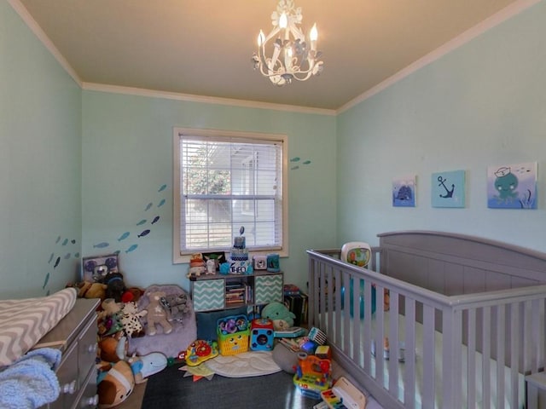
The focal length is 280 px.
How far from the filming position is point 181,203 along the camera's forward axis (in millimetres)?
2715

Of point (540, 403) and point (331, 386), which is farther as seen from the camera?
point (331, 386)

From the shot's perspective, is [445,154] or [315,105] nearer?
[445,154]

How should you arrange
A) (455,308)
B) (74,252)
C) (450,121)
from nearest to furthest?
1. (455,308)
2. (450,121)
3. (74,252)

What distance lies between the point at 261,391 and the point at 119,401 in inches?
34.9

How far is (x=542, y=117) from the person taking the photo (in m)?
1.38

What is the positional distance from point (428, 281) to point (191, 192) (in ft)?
7.12

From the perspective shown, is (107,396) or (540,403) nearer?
(540,403)

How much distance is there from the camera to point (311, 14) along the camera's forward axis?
158 cm

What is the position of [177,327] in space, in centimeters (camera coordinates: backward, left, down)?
(-231, 79, 102)

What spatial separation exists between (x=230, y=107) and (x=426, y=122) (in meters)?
1.80

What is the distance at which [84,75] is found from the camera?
7.55 feet

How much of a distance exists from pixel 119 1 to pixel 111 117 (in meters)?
1.28

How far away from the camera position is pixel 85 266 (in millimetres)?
2389

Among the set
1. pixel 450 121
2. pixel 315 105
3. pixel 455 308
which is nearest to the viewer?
pixel 455 308

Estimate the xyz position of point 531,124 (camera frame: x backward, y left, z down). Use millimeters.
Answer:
(-1430, -1329, -411)

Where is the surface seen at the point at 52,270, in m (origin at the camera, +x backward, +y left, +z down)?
(-1.92, 1.52, 0.46)

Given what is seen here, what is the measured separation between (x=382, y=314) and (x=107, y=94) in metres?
2.81

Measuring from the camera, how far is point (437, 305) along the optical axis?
1.10m

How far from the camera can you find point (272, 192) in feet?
9.98

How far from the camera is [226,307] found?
100 inches

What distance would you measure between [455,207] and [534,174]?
457 mm

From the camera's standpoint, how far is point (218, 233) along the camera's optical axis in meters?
2.86
